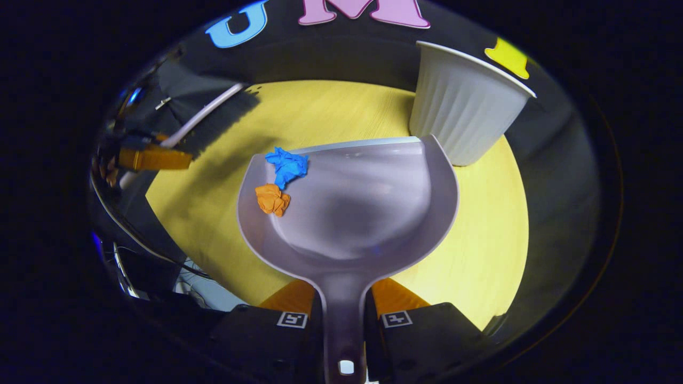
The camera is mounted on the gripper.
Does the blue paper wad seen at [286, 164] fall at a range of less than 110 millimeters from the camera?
Nope.
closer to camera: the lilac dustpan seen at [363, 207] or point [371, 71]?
lilac dustpan seen at [363, 207]
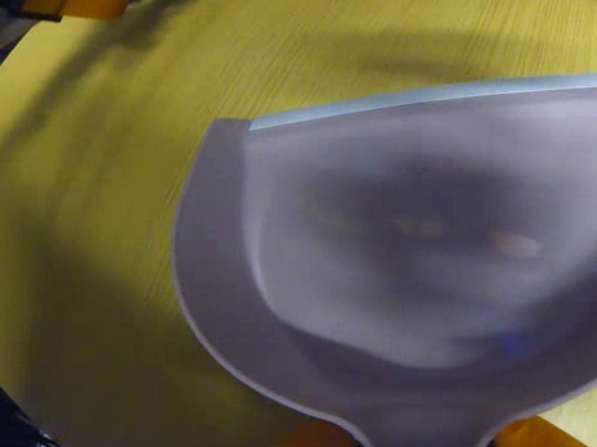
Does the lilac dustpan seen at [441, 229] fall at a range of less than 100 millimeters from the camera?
Nope.
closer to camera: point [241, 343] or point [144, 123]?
point [241, 343]
